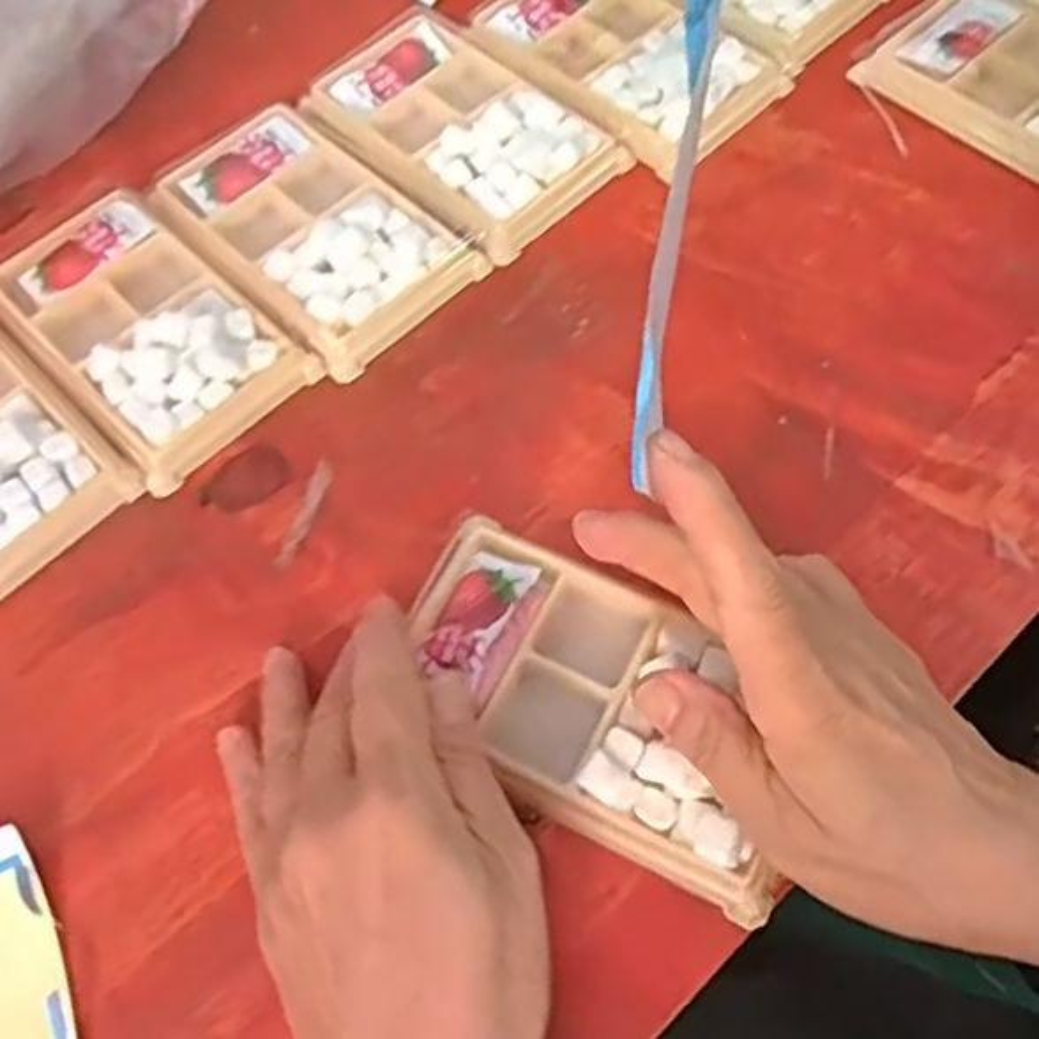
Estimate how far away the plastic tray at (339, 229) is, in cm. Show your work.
Edges: (216, 141), (416, 326)
Actual size ~ 11.3 cm
Size in the image = sqrt((416 - 216)**2 + (326 - 141)**2) = 272 px
Focal length ~ 990 px
Distance from the camera = focal length * actual size / size in the image = 990 * 11.3 / 272 = 41.1 cm
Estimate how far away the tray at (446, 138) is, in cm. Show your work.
Edges: (359, 51), (570, 212)
Actual size ~ 11.5 cm
Size in the image = sqrt((570 - 359)**2 + (212 - 51)**2) = 265 px
Distance from the camera = focal length * actual size / size in the image = 990 * 11.5 / 265 = 43.0 cm
